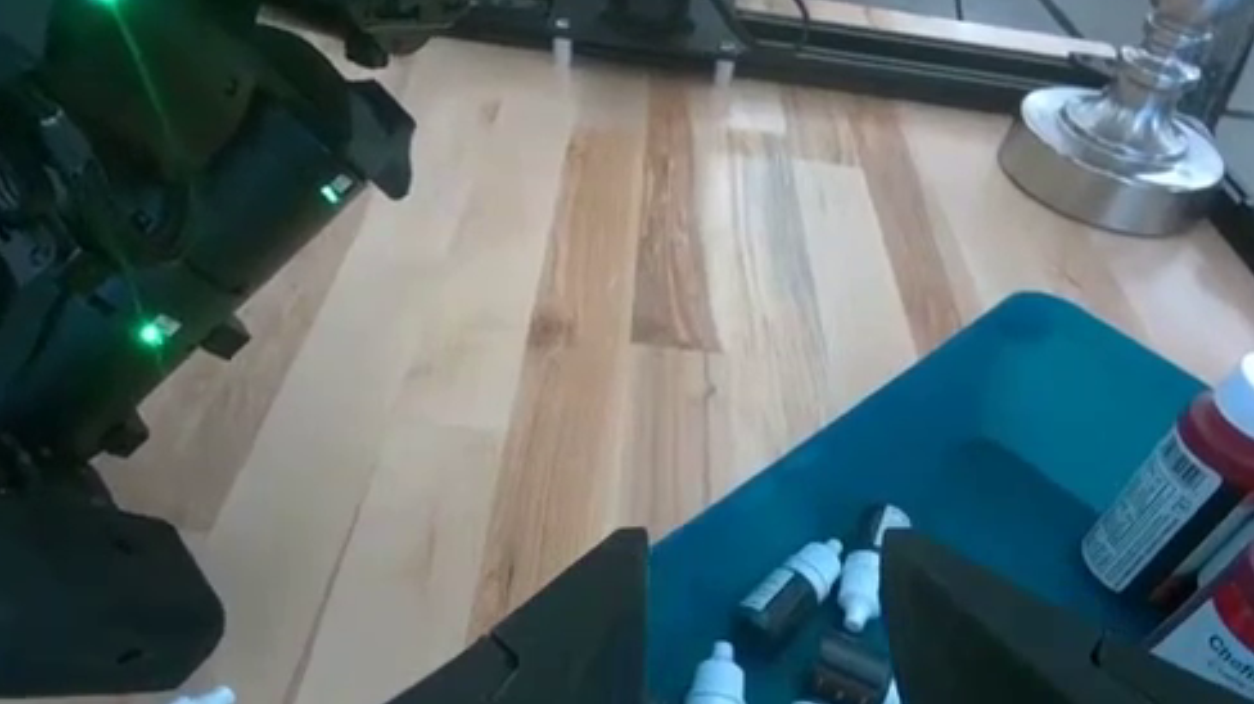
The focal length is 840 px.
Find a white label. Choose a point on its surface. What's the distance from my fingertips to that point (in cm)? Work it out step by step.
Where the fingertips would meet: at (765, 559), depth ≈ 10.9 cm
White label: at (1173, 486), depth ≈ 26.4 cm
Forward = object depth - fingertip depth = 26.4 - 10.9 = 15.5 cm
Right of the fingertips ≈ 14.5 cm
Down from the fingertips ≈ 0.4 cm
Distance = √(forward² + right² + down²) = √(15.5² + 14.5² + 0.4²) = 21.2 cm
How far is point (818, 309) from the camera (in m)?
0.40
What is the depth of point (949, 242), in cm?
45.7
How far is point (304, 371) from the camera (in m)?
0.32
